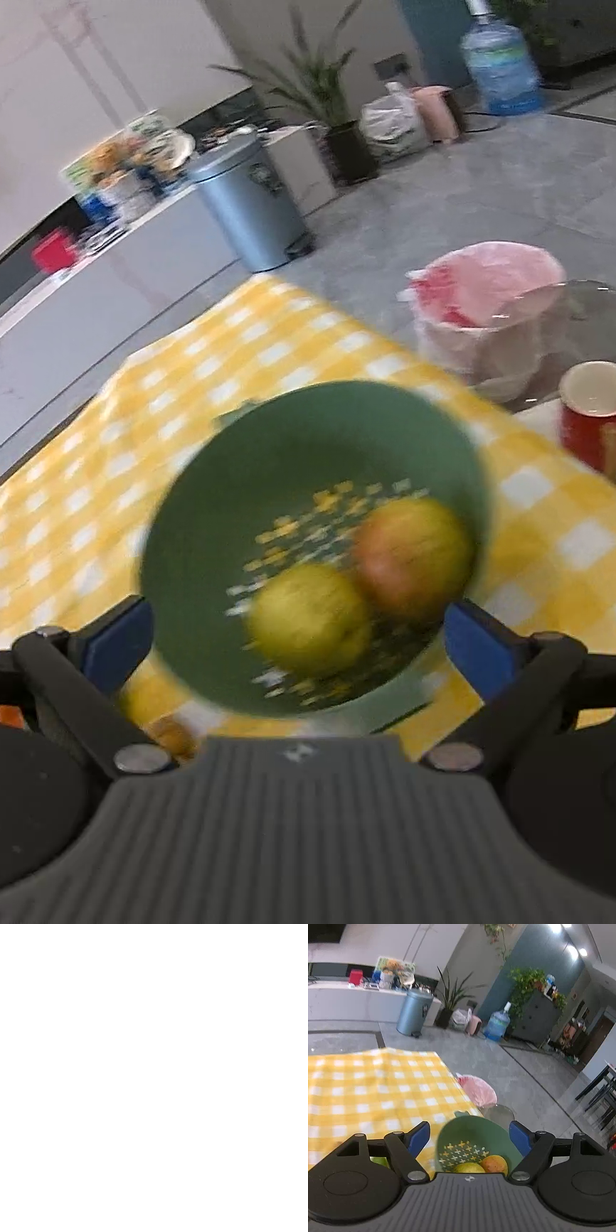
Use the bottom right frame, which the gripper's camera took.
the bowl at (x=476, y=1132) depth estimate: 0.4 m
the point at (x=319, y=1115) observed depth: 0.3 m
lens-to-point at (x=525, y=959) distance: 2.0 m
the point at (x=420, y=1027) distance to camera: 1.5 m
depth of the point at (x=395, y=940): 1.2 m
the point at (x=539, y=1044) camera distance: 3.2 m
nearest pick (the point at (x=565, y=1025), the point at (x=534, y=1203)): the point at (x=534, y=1203)
